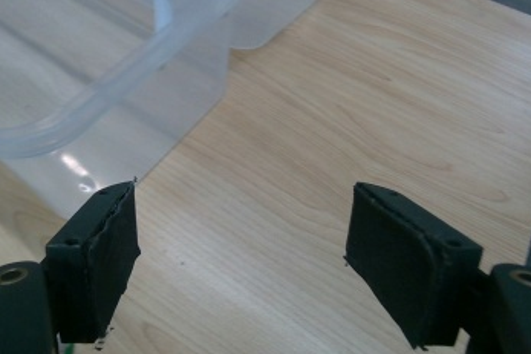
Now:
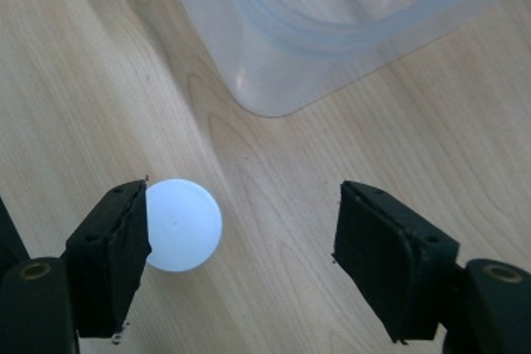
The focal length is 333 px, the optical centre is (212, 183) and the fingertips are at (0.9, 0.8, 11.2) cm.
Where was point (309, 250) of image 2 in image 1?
[178, 323]
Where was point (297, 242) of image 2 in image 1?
[161, 319]
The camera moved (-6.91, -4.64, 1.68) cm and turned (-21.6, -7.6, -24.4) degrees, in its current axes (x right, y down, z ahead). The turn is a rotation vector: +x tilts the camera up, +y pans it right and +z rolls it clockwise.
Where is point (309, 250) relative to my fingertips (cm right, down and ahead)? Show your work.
In image 1: (178, 323)
Lens distortion: small
Corrected for the turn = (178, 323) rotated by (21.6, 7.6, 24.4) degrees = (197, 178)
Shift in x = 197 - 309 = -112 px
Pixels from centre = 197 - 212 = -15 px
Depth = (focal length × move right - pixels from centre × move ahead) / shift = (333 × (-6.91) - (-15) × 1.68) / (-112) = (-2301.03 - (-25.2)) / (-112) = -2275.83 / (-112) = 20.3 cm
Right of the camera = (x - centre x) × depth / focal length = (309 - 212) × 20.3 / 333 = 5.9 cm
Down from the camera = (y - centre y) × depth / focal length = (250 - 183) × 20.3 / 333 = 4.1 cm
Offset = (right, down, depth) - fingertips = (5.9, 4.1, 20.3) - (0.9, 0.8, 11.2) = (5.0, 3.3, 9.1) cm
Would closing now pinch that exact spot? no
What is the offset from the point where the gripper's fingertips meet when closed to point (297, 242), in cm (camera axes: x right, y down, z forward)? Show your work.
In image 1: (161, 319)
Lens distortion: small
Corrected for the turn = (161, 319) rotated by (21.6, 7.6, 24.4) degrees = (185, 168)
Shift in x = 185 - 297 = -112 px
Pixels from centre = 185 - 212 = -27 px
Depth = (focal length × move right - pixels from centre × move ahead) / shift = (333 × (-6.91) - (-27) × 1.68) / (-112) = (-2301.03 - (-45.36)) / (-112) = -2255.67 / (-112) = 20.1 cm
Right of the camera = (x - centre x) × depth / focal length = (297 - 212) × 20.1 / 333 = 5.1 cm
Down from the camera = (y - centre y) × depth / focal length = (242 - 183) × 20.1 / 333 = 3.6 cm
Offset = (right, down, depth) - fingertips = (5.1, 3.6, 20.1) - (0.9, 0.8, 11.2) = (4.2, 2.8, 8.9) cm
Would closing now pinch that exact spot? no
